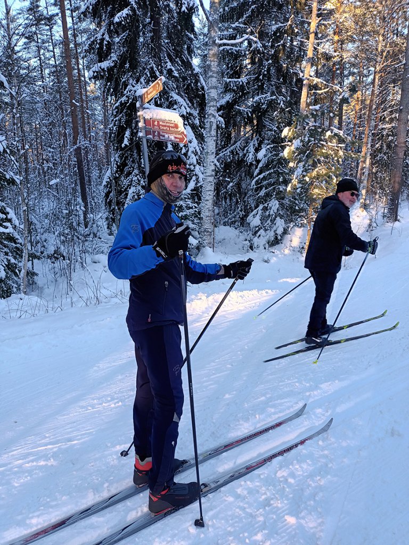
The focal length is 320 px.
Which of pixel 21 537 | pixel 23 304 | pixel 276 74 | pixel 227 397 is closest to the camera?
pixel 21 537

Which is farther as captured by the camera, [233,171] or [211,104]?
[233,171]

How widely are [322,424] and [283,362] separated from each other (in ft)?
4.37

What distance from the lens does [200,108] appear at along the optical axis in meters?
11.1

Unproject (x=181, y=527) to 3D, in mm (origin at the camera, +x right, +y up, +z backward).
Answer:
(-138, -1552, -1972)

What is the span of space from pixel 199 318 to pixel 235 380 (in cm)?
213

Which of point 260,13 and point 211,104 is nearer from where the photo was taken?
point 211,104

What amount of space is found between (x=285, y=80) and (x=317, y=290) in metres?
11.7

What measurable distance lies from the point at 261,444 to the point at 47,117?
67.7 ft

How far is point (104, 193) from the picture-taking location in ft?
32.8

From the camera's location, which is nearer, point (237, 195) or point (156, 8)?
point (156, 8)

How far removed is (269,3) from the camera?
11781mm

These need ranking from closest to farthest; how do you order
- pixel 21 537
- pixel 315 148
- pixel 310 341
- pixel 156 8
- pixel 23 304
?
pixel 21 537
pixel 310 341
pixel 23 304
pixel 156 8
pixel 315 148

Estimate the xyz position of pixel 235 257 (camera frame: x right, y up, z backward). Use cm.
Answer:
(110, 52, -1143)

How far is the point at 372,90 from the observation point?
15.1 m

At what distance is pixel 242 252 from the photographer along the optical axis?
47.5 feet

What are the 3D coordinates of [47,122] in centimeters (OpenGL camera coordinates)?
(-877, 836, -1805)

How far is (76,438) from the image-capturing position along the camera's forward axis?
2883mm

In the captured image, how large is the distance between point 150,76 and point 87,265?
6.14 metres

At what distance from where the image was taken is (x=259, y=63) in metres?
12.6

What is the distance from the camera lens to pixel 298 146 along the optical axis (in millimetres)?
10672

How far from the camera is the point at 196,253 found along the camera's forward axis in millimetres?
10516

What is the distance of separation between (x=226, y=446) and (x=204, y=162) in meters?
8.70
